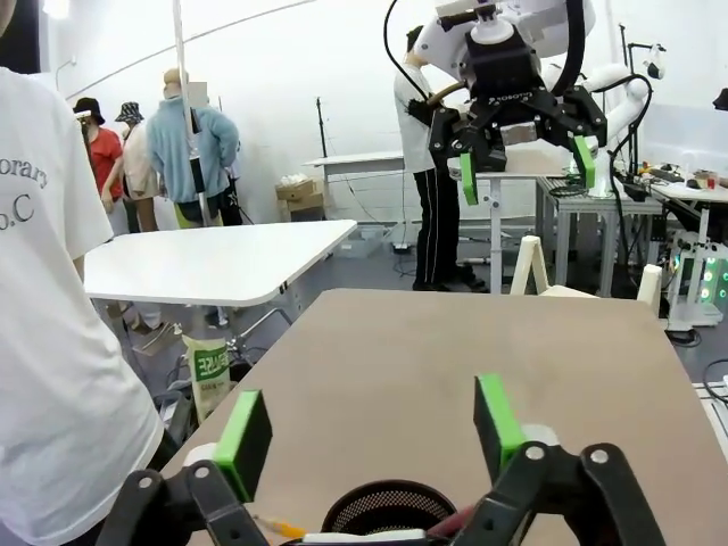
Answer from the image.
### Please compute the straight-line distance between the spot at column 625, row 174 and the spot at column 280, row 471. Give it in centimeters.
It comes to 285 centimeters.

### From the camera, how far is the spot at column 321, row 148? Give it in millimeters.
About 4170 millimeters from the camera.

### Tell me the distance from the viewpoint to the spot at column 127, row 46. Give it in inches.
That's 168 inches.

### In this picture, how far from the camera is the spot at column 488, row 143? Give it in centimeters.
The spot at column 488, row 143 sits about 33 centimeters away.

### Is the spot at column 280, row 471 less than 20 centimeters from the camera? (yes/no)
No

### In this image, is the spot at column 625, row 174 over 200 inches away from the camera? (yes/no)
No

